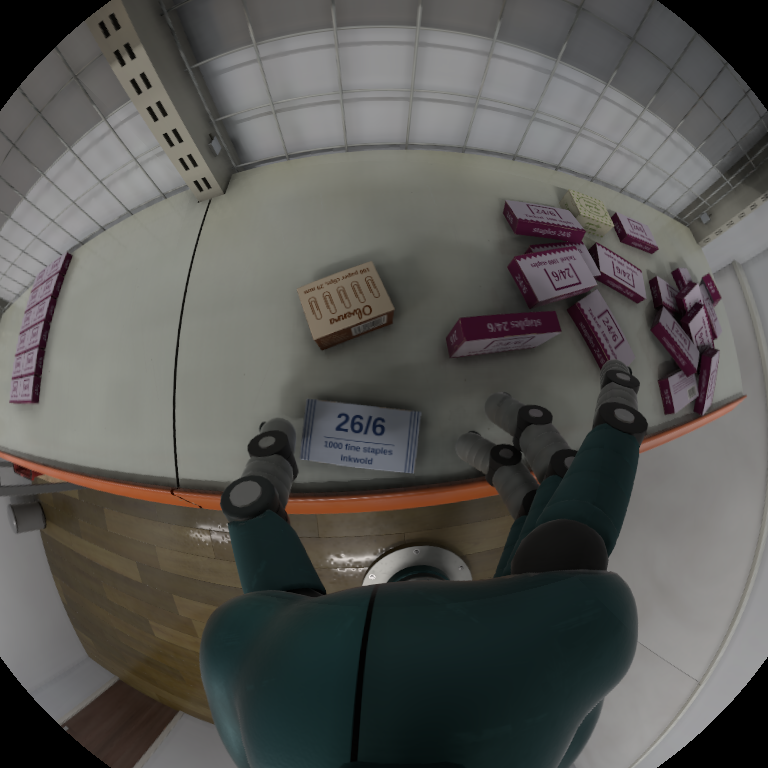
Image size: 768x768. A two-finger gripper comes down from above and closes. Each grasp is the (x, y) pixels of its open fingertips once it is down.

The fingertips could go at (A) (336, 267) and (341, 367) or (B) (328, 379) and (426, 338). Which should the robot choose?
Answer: A

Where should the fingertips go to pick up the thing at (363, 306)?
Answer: [[300, 331], [397, 299]]

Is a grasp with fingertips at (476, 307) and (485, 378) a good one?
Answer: Yes

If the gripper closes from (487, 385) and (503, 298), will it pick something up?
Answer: Yes

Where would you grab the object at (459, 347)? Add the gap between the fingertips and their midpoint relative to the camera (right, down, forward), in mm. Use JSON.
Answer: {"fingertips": [[490, 312], [503, 367]], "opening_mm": 37, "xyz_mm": [72, -28, 169]}

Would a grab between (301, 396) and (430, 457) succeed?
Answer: Yes

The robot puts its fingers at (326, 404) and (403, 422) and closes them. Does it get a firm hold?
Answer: No

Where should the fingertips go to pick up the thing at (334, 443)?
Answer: [[355, 483], [367, 387]]

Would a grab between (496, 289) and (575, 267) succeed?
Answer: Yes

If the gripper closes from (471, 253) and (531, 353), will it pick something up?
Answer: No

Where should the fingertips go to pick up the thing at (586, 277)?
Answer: [[520, 243], [577, 327]]

